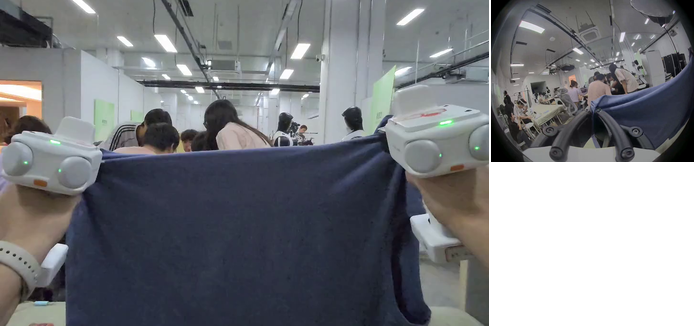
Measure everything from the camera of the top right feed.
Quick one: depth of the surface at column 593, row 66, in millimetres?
Its depth is about 6593 millimetres.

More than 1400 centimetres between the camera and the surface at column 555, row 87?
no

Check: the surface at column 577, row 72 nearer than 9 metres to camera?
yes

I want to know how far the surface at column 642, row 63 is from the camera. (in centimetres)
248.1 centimetres from the camera.

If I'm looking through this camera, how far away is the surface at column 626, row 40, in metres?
Maybe 3.889 metres.

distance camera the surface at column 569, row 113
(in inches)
Maybe 53.2 inches.

